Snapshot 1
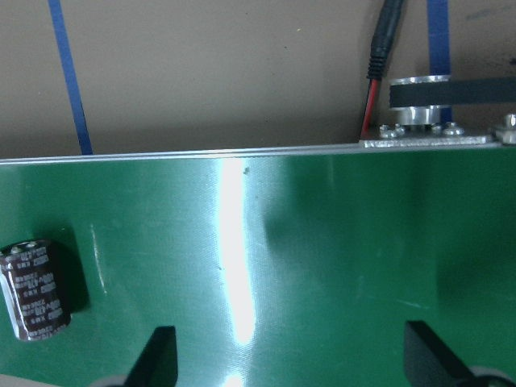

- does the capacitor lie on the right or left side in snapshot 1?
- left
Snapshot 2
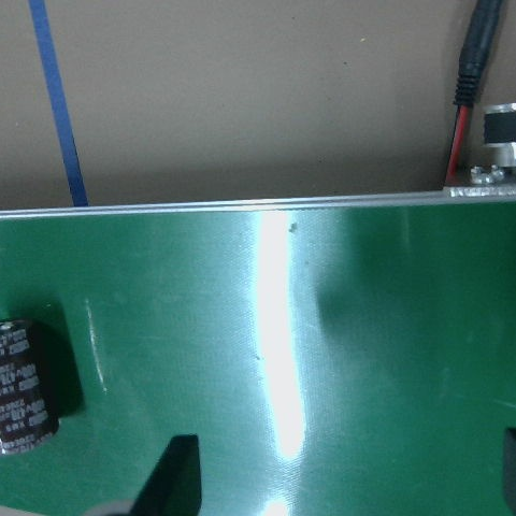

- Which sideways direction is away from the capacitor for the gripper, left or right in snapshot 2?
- right
